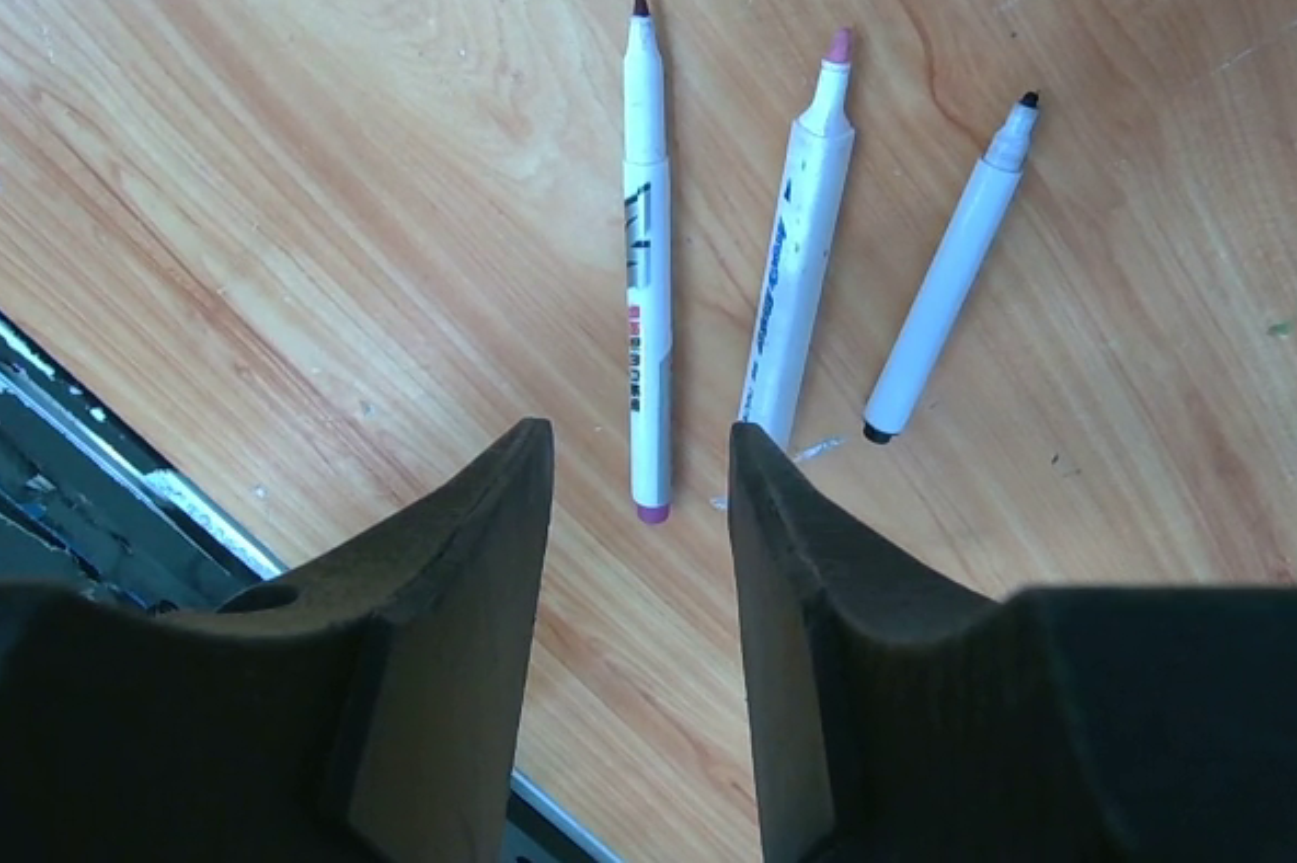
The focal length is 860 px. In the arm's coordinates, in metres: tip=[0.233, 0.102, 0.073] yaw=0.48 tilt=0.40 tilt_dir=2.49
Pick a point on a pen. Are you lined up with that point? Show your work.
Pen: at (645, 108)
Going straight down, the gripper lands at: (693, 292)
Offset right in the image ≈ -0.010 m
Offset up in the image ≈ 0.044 m
Image right, in the arm's axes = (cos(yaw), sin(yaw)) = (cos(0.48), sin(0.48)) = (0.887, 0.462)
Image up, in the arm's axes = (-sin(yaw), cos(yaw)) = (-0.462, 0.887)
Move = offset right · image right + offset up · image up = -0.010 · (0.887, 0.462) + 0.044 · (-0.462, 0.887) = (-0.029, 0.034) m
New position = tip + move = (0.233, 0.102) + (-0.029, 0.034) = (0.204, 0.136) m
Length of the move = √((-0.029)² + 0.034²) = 0.045 m
Lined up (within 0.02 m)? 0.045 ≥ 0.02, so no
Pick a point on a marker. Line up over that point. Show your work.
Marker: at (984, 200)
Going straight down, the gripper lands at: (693, 292)
Offset right in the image ≈ 0.060 m
Offset up in the image ≈ 0.030 m
Image right, in the arm's axes = (cos(yaw), sin(yaw)) = (cos(0.48), sin(0.48)) = (0.887, 0.462)
Image up, in the arm's axes = (-sin(yaw), cos(yaw)) = (-0.462, 0.887)
Move = offset right · image right + offset up · image up = 0.060 · (0.887, 0.462) + 0.030 · (-0.462, 0.887) = (0.039, 0.054) m
New position = tip + move = (0.233, 0.102) + (0.039, 0.054) = (0.272, 0.156) m
Length of the move = √(0.039² + 0.054²) = 0.067 m
Lined up already (within 0.02 m)? 0.067 ≥ 0.02, so no
